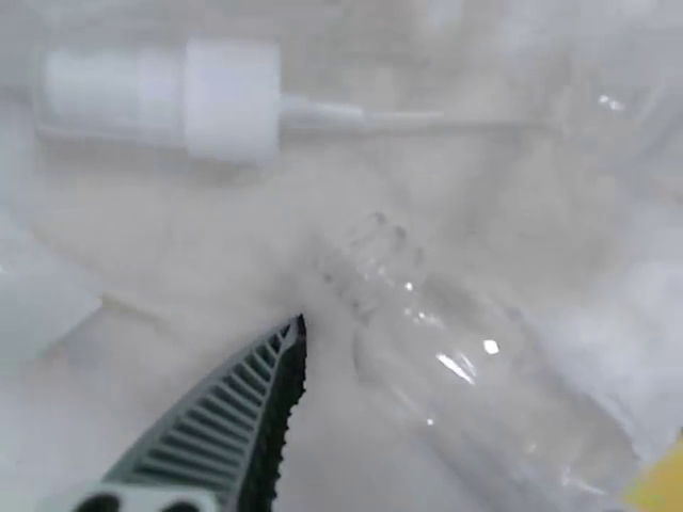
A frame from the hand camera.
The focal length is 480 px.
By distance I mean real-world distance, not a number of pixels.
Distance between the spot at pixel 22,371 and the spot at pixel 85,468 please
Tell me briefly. I'd say 3.2cm.
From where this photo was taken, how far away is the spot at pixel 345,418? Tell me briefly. Looks like 12.6cm.
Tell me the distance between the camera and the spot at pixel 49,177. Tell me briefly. It's about 10.8cm away.
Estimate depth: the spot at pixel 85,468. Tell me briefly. Depth: 13.1cm.
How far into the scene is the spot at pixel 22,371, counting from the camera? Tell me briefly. Close to 12.1cm.
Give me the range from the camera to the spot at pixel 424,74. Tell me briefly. The camera is 10.5cm from the spot at pixel 424,74.
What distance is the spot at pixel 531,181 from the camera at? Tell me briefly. Somewhere near 11.1cm.
